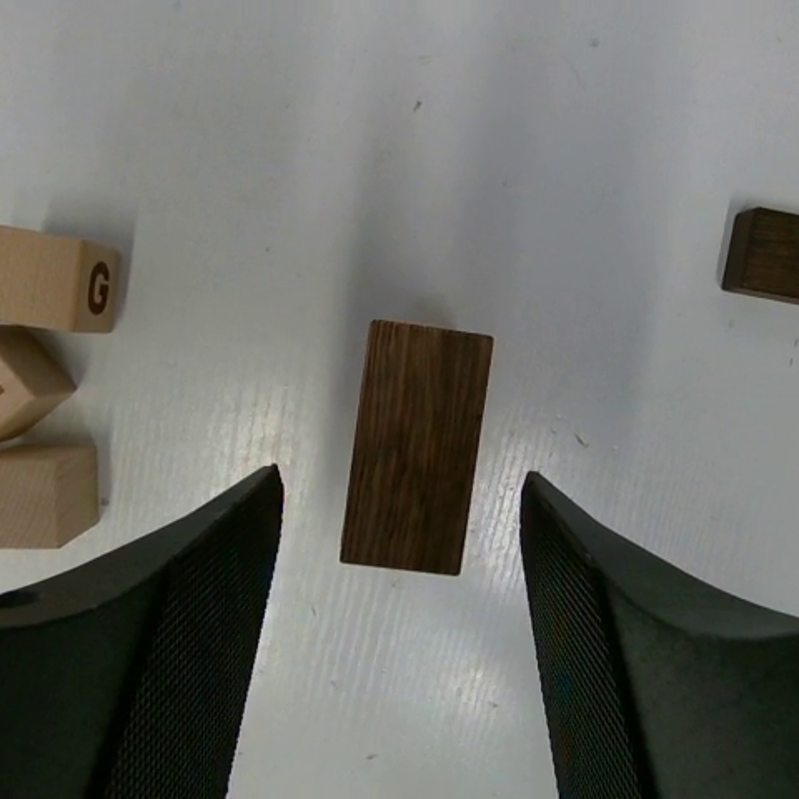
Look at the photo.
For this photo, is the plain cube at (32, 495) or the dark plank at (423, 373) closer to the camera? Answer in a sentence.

Looking at the plain cube at (32, 495) and the dark plank at (423, 373), the camera sits closer to the dark plank.

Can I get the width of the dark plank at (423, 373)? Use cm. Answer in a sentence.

The estimated width of the dark plank at (423, 373) is 2.9 centimetres.

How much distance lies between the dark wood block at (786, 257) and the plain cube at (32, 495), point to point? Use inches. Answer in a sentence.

The dark wood block at (786, 257) and the plain cube at (32, 495) sit about 10.7 inches from each other.

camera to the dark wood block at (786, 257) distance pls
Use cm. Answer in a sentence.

The camera sees the dark wood block at (786, 257) at a depth of 23.4 centimetres.

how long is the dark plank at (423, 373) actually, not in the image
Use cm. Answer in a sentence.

At full length, the dark plank at (423, 373) measures close to 5.8 centimetres.

